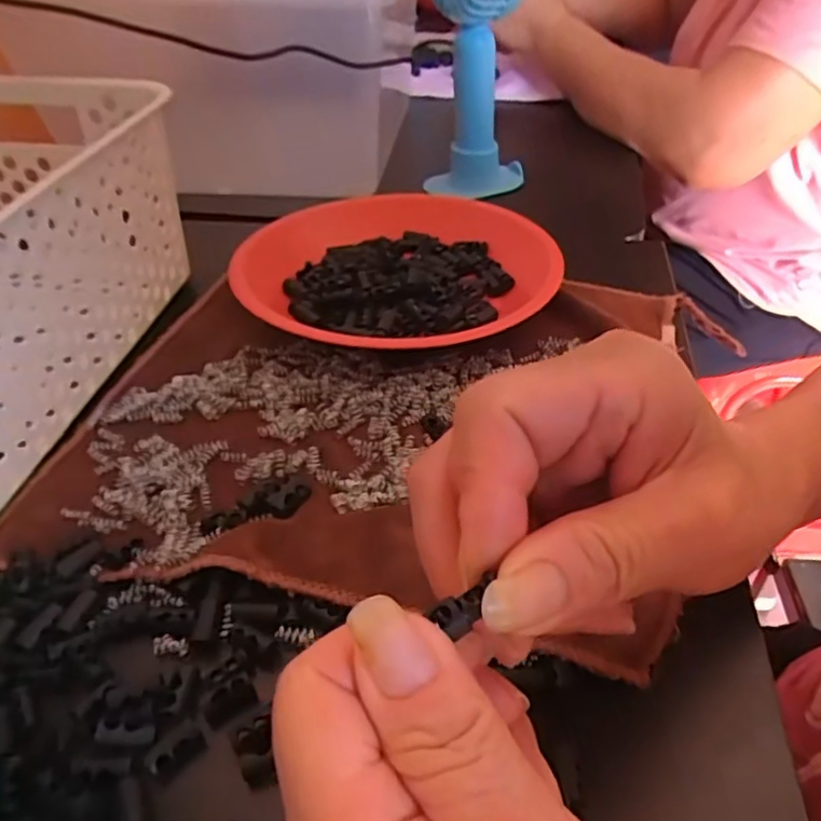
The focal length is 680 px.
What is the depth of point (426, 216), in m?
0.410
